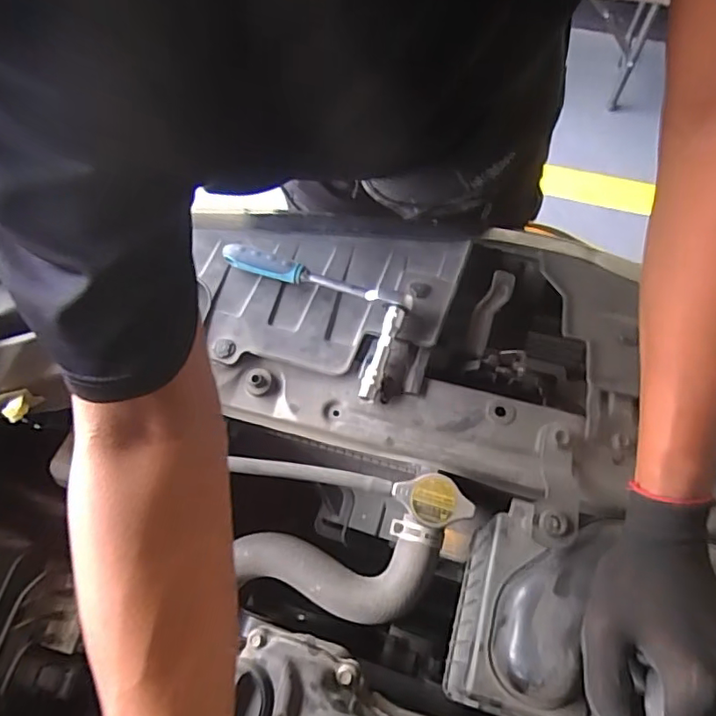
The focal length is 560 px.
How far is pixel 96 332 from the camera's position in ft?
0.875

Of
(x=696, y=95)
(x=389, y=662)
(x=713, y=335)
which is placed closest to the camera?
(x=696, y=95)

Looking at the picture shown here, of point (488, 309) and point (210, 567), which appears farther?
point (488, 309)

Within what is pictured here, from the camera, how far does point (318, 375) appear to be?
512 mm

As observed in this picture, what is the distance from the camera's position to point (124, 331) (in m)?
0.276

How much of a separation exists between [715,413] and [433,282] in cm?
28.0

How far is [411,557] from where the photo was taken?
1.677 feet

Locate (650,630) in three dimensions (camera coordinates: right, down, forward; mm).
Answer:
(173, 161, 330)

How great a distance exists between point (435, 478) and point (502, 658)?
13.5 centimetres

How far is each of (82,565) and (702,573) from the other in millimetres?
377

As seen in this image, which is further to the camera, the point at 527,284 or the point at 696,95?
the point at 527,284

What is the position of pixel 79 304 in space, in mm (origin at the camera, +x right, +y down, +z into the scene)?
(-128, -24, 257)

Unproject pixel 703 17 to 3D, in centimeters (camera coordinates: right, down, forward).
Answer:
(16.5, -16.2, 26.7)

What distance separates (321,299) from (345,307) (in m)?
0.025

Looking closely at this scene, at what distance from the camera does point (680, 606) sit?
13.10 inches

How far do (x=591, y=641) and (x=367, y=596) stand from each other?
212mm

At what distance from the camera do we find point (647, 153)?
1684 mm

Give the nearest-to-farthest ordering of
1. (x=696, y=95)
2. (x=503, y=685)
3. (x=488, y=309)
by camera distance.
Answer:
(x=696, y=95) < (x=503, y=685) < (x=488, y=309)

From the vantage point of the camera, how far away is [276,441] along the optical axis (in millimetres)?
591

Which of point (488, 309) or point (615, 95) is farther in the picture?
point (615, 95)

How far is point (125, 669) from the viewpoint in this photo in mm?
305

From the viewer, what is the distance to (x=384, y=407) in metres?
0.492

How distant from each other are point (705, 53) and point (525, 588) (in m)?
0.345
